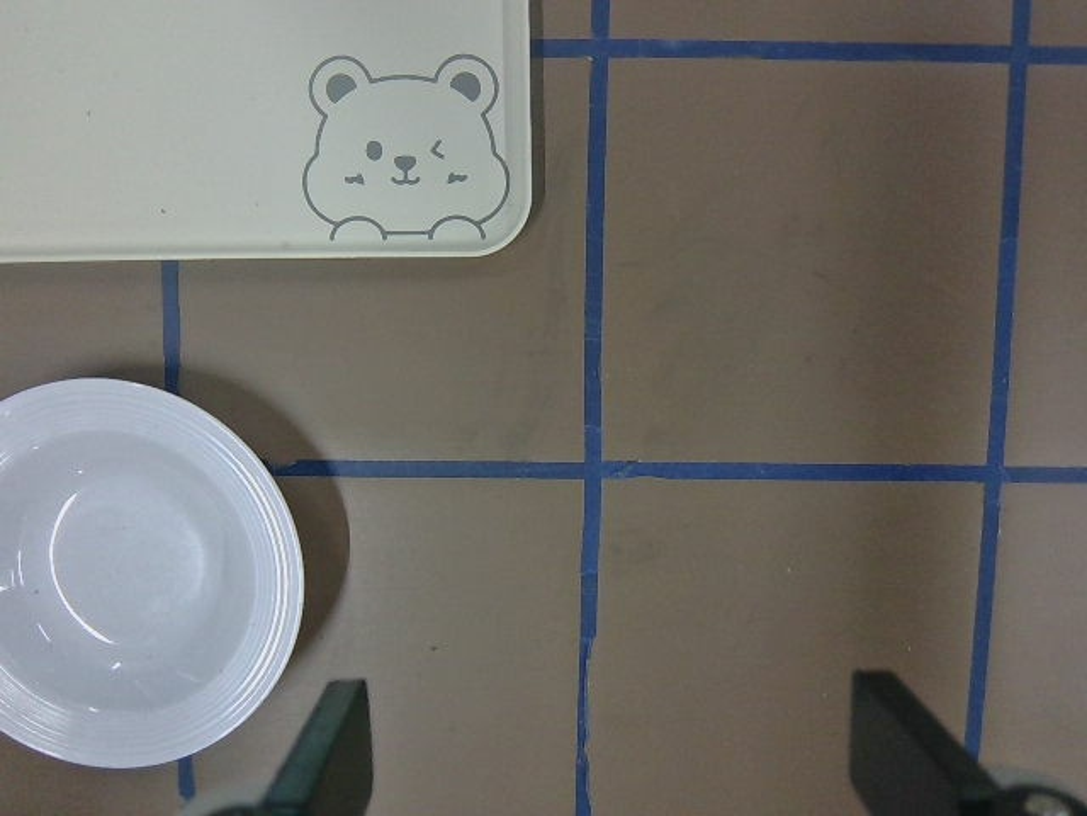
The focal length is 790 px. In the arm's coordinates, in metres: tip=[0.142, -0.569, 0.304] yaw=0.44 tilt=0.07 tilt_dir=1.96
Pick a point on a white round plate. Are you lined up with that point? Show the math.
White round plate: pixel (153, 560)
Where the gripper would land: (567, 486)
Offset right in the image ~ -0.246 m
Offset up in the image ~ -0.038 m
Image right, in the arm's axes = (cos(yaw), sin(yaw)) = (cos(0.44), sin(0.44)) = (0.905, 0.426)
Image up, in the arm's axes = (-sin(yaw), cos(yaw)) = (-0.426, 0.905)
Move = offset right * image right + offset up * image up = -0.246 * (0.905, 0.426) + (-0.038) * (-0.426, 0.905) = (-0.206, -0.139) m
Target = tip + move = (0.142, -0.569) + (-0.206, -0.139) = (-0.064, -0.708) m
Distance to move = sqrt((-0.206)**2 + (-0.139)**2) = 0.249 m
Lined up (within 0.02 m)? 0.249 >= 0.02, so no
